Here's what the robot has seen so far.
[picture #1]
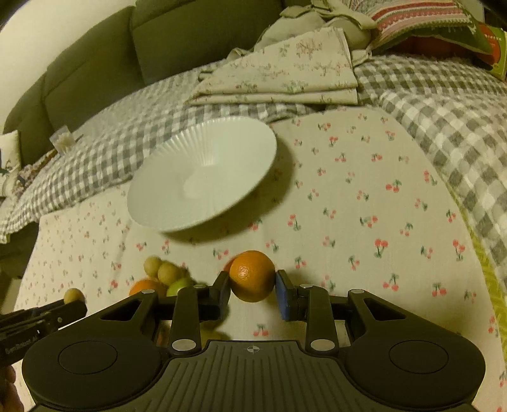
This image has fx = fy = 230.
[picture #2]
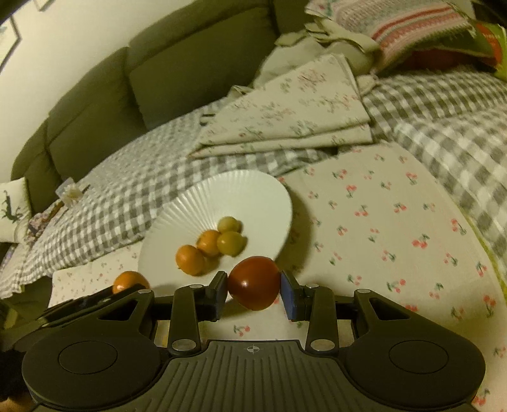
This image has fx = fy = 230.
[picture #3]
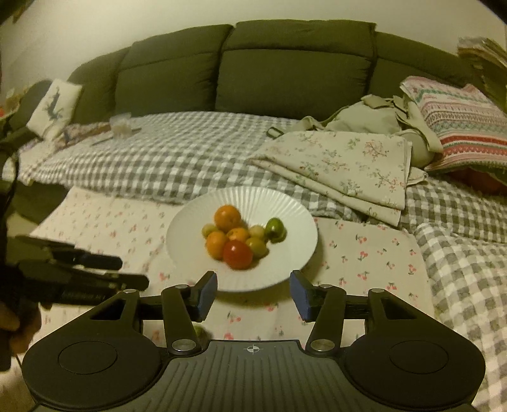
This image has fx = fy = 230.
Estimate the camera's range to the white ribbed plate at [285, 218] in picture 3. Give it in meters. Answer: About 0.363m from the camera.
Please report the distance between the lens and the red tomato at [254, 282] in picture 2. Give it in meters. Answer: Maybe 0.131m.
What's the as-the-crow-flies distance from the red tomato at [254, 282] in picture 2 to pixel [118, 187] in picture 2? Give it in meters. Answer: Straight line: 0.435m.
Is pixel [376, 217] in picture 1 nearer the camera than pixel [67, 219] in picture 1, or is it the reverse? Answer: Pixel [376, 217] in picture 1 is nearer.
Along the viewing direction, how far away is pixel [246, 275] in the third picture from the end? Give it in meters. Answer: Looks like 0.131m.
